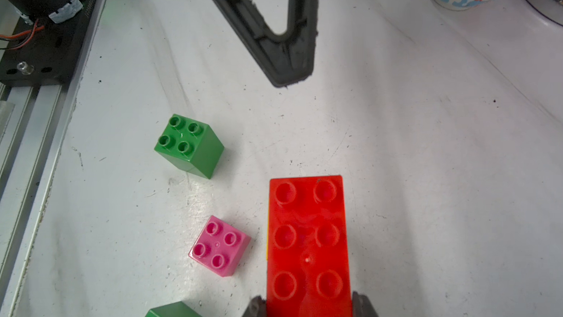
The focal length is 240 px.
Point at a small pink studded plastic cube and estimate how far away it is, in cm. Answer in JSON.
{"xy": [220, 246], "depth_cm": 18.0}
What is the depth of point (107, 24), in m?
0.279
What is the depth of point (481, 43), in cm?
26.9
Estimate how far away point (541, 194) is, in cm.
21.3
